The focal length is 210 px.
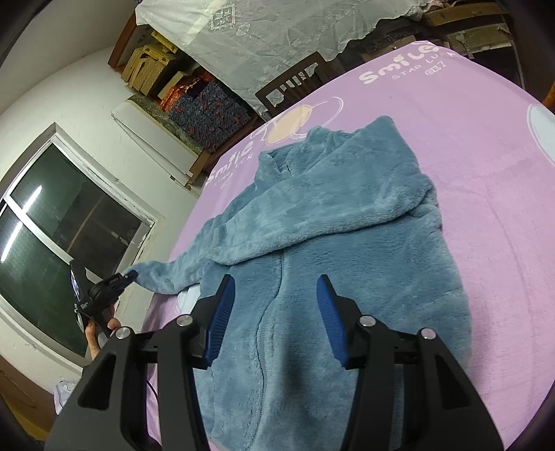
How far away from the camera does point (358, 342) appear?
0.069 metres

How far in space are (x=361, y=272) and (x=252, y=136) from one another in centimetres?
63.0

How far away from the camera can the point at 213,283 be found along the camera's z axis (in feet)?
0.931

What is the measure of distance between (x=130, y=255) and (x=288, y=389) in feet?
4.427

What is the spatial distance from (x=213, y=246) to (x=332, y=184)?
0.197 m

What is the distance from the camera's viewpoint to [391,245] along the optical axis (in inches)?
5.77

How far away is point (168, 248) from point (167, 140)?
78.2 centimetres

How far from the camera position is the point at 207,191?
661mm

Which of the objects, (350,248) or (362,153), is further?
(362,153)

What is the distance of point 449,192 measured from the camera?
0.146 m

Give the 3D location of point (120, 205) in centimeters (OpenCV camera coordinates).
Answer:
(-101.7, -14.0, 112.8)

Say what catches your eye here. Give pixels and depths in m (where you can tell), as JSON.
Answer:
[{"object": "chair", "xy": [295, 83], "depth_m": 0.771}, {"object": "bed", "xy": [486, 180]}, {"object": "lace cloth", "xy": [277, 31]}, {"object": "dark window", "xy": [52, 236]}]

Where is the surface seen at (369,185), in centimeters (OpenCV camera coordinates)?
(9.2, -4.0, 19.1)

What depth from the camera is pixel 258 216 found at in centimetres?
27.7

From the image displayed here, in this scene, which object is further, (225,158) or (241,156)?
(225,158)

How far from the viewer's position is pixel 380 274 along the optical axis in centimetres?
13.7

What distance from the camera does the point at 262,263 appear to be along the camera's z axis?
9.45 inches
